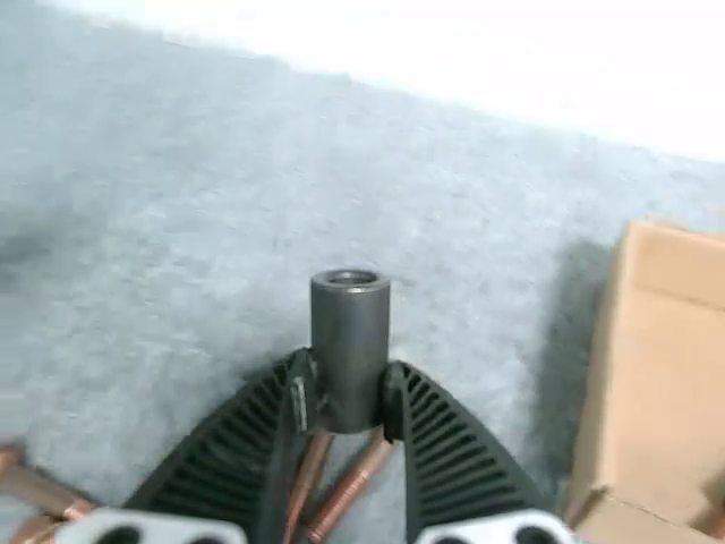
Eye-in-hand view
[request] which of the dark sleeve near (349, 329) and the spot at (565, 375) does the camera see from farther away
[reply] spot at (565, 375)
[request] What's the distance from my viewpoint to the spot at (374, 404) in inches? Leave out the unit.
[reply] 5.0
[request] Which is the closer of the two, the spot at (135, 207) or the spot at (677, 515)?
[reply] spot at (677, 515)
[request] Estimate depth: the spot at (482, 507). (in inches) Leave out the unit.
[reply] 3.2
[request] Quick one: depth of the spot at (31, 490) in inches? Leave out the unit.
[reply] 7.3
[request] Tell me the distance between the camera and the spot at (17, 154). (in inches) Leave out the unit.
[reply] 14.3
[request] From the spot at (135, 207), how far is the dark sleeve near (349, 329) in inches? Leave out the unit.
[reply] 10.1
